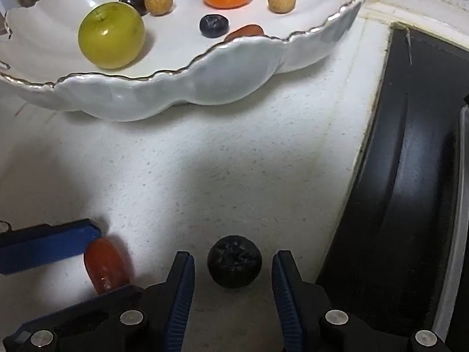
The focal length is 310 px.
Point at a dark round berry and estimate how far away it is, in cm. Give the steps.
Location: (232, 260)
Endpoints: (214, 281), (252, 243)
Span in the image = √((252 - 214)² + (281 - 243)²) = 54 px
Physical span ≈ 2.2 cm
Distance from the camera = focal length · physical span / span in the image = 310 · 2.2 / 54 = 12.6 cm
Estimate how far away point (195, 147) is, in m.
0.166
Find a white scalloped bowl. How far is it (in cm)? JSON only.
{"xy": [127, 91], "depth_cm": 11.3}
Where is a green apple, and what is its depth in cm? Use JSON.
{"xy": [111, 35], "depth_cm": 17.0}
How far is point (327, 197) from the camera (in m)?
0.142
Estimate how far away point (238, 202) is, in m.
0.146
